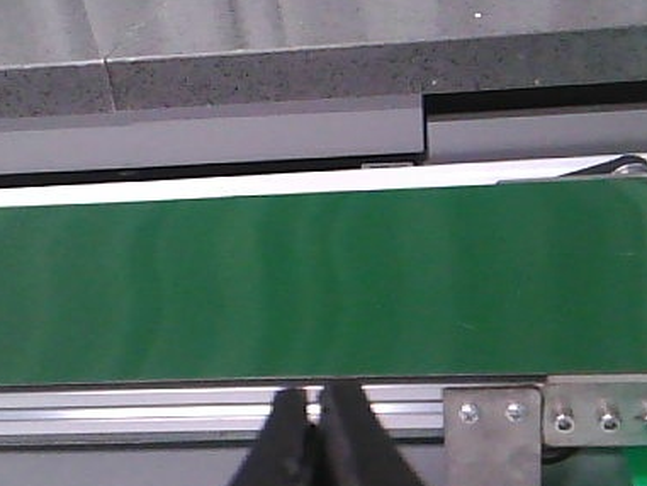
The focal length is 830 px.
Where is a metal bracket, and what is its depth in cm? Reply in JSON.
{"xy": [491, 422], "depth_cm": 29.4}
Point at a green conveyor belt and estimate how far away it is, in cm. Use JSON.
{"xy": [571, 274], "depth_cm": 34.2}
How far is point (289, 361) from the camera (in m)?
0.31
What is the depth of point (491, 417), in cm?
29.3
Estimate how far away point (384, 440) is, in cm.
9.6
